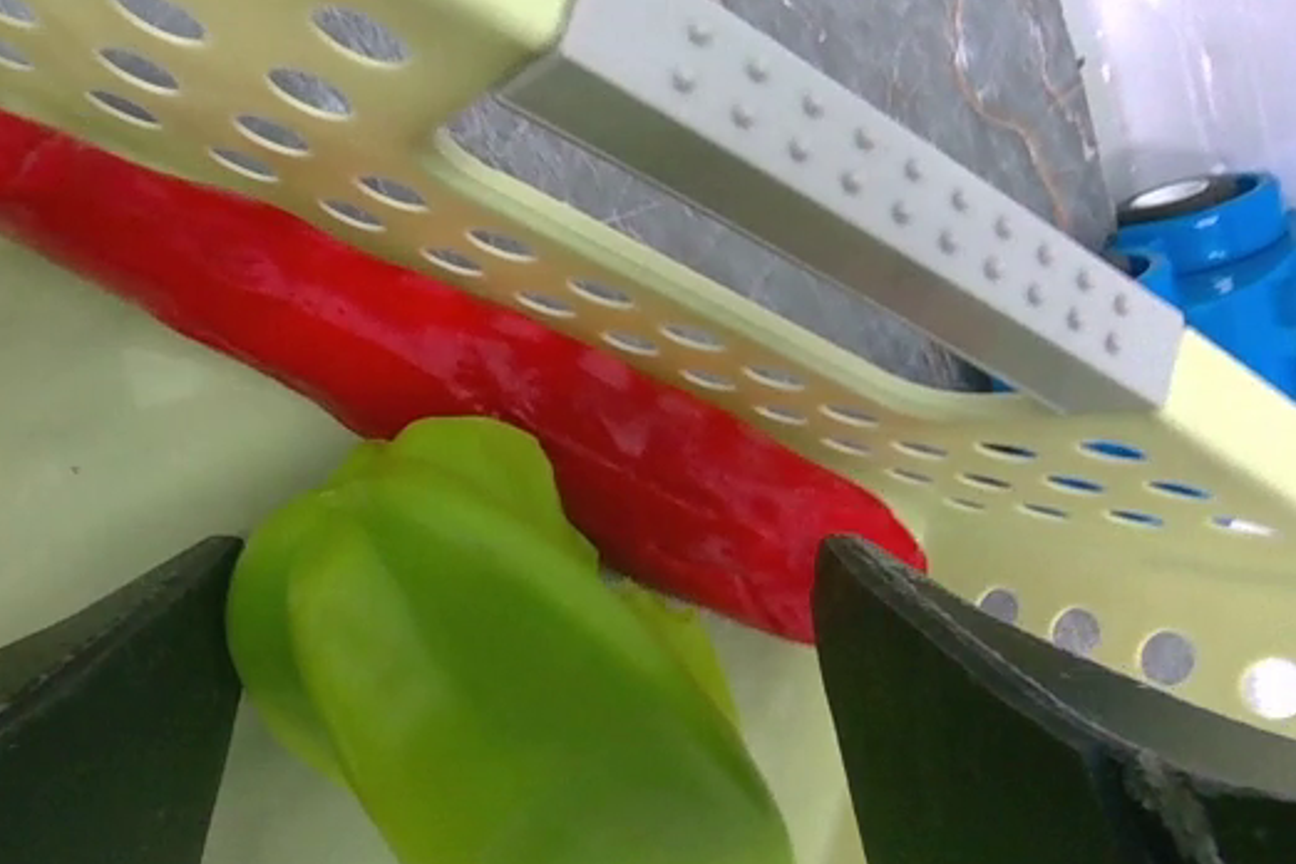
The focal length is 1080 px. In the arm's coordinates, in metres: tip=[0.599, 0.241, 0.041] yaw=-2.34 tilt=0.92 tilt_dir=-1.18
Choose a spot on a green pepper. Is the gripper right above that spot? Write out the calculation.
Green pepper: pixel (512, 753)
Spot straight below the gripper: (529, 553)
Offset right in the picture ≈ -0.016 m
Offset up in the picture ≈ -0.017 m
Picture right, in the arm's axes = (cos(yaw), sin(yaw)) = (cos(-2.34), sin(-2.34)) = (-0.696, -0.718)
Picture up, in the arm's axes = (-sin(yaw), cos(yaw)) = (0.718, -0.696)
Move = offset right × picture right + offset up × picture up = -0.016 × (-0.696, -0.718) + (-0.017) × (0.718, -0.696) = (-0.001, 0.023) m
Target = tip + move = (0.599, 0.241) + (-0.001, 0.023) = (0.598, 0.264) m
Length of the move = √((-0.001)² + 0.023²) = 0.023 m
Lined up (within 0.02 m)? 0.023 ≥ 0.02, so no
